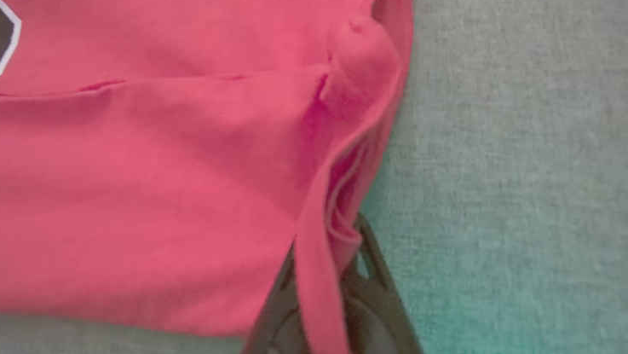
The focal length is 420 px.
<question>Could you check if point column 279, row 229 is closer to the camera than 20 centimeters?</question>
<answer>Yep</answer>
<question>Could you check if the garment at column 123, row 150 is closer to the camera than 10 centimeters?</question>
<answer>Nope</answer>
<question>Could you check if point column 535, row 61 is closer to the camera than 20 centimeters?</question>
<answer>Yep</answer>
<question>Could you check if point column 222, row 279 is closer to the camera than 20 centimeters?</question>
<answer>Yep</answer>
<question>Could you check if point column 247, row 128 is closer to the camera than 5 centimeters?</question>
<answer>Nope</answer>
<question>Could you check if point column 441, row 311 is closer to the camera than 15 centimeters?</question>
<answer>Yep</answer>
